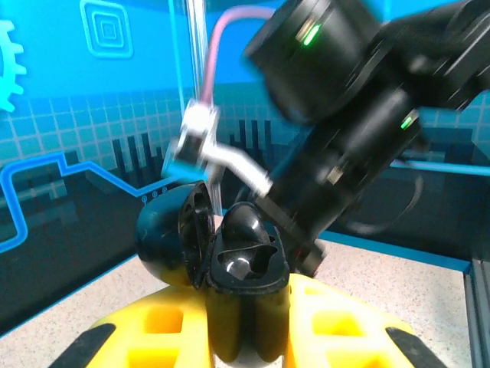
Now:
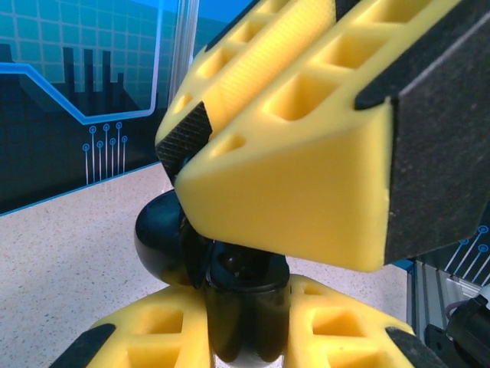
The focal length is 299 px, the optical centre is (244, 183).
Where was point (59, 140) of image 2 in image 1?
[120, 214]
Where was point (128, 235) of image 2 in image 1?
hidden
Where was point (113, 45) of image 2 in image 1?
[149, 127]
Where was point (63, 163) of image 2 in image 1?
[126, 232]
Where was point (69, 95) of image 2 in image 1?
[122, 176]
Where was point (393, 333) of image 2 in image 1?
on the gripper
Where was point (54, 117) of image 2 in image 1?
[114, 196]
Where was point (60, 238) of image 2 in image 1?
[133, 296]
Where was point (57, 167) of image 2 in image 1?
[122, 236]
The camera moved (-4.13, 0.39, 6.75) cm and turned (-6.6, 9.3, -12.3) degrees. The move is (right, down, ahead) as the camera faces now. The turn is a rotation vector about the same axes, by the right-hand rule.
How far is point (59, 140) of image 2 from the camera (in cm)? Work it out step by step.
In image 1: (120, 214)
Lens distortion: small
Corrected for the turn = (120, 214) rotated by (6.6, -9.3, 12.3) degrees = (58, 146)
Shift in y = 146 − 140 = 6 px, too small to triangulate
Depth by eye ≈ 61.7 cm
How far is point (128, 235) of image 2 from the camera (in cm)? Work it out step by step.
In image 1: hidden, so can't triangulate
Depth by eye ≈ 56.4 cm
